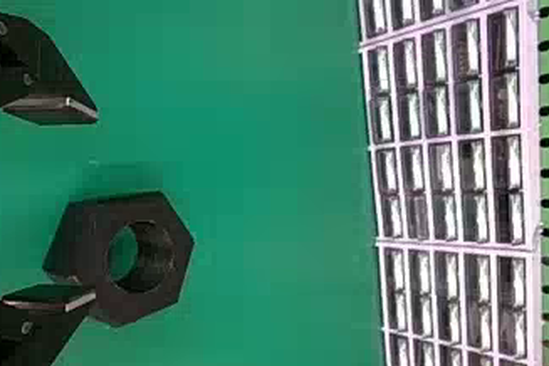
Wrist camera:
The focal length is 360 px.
Looking at the black hexagonal nut at <145, 291>, how wide is it in metres? Roughly is fine. Tell me briefly. Answer: About 0.10 meters, judging by the image.
